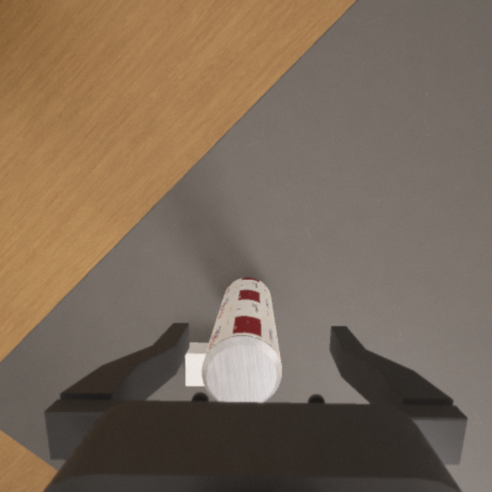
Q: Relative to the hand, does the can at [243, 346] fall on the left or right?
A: Left
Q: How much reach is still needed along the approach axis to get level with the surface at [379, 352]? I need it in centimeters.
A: Roughly 16.4 cm
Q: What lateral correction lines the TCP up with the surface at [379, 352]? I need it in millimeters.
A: Right: 143 mm
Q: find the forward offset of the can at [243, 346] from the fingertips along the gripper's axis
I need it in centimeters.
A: Roughly 2.5 cm
